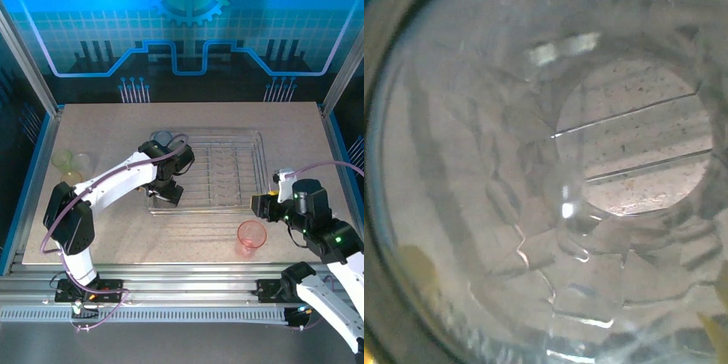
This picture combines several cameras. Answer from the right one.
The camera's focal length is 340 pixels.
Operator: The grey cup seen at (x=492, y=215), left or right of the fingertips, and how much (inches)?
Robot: 1.7 in to the left
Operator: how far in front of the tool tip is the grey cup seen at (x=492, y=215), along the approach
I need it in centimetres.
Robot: 11.1 cm
